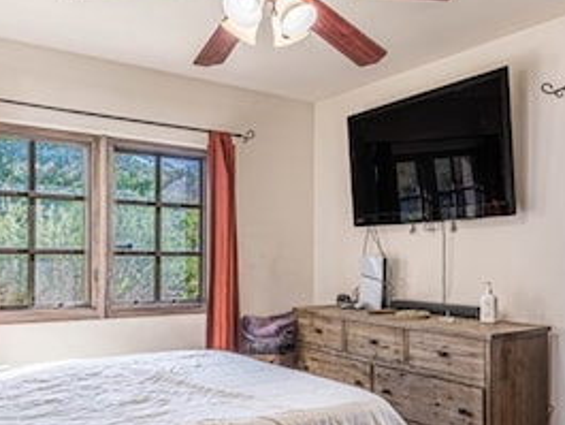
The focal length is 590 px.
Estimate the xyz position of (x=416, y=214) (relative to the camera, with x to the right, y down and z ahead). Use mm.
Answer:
(877, 21, 3753)

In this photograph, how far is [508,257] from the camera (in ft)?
10.9

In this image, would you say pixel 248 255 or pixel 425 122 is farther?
pixel 248 255

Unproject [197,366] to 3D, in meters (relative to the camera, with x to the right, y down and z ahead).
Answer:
(-0.40, 0.75, 2.89)

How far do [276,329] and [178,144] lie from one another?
1479mm

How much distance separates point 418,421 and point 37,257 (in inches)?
98.8

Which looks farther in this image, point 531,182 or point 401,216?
point 401,216

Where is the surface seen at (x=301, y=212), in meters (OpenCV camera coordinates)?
(0.18, 0.01, 4.82)

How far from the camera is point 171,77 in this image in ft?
14.1

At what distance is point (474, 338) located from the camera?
2.84 m

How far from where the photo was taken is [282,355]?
4273 mm

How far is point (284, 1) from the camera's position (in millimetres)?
2192

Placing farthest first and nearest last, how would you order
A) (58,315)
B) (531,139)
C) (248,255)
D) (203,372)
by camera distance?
(248,255) > (58,315) > (531,139) > (203,372)

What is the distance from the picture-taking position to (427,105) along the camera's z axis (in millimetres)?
3654

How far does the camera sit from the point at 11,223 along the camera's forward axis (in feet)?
12.4

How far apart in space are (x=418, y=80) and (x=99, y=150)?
7.10ft

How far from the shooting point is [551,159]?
3119 mm

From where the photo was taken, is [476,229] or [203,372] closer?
[203,372]

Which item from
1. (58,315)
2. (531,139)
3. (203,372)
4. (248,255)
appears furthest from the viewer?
(248,255)

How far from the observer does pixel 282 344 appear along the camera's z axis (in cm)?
424

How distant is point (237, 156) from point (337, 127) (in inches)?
33.0

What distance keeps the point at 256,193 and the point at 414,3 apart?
2.02 metres

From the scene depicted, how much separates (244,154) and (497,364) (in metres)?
2.50
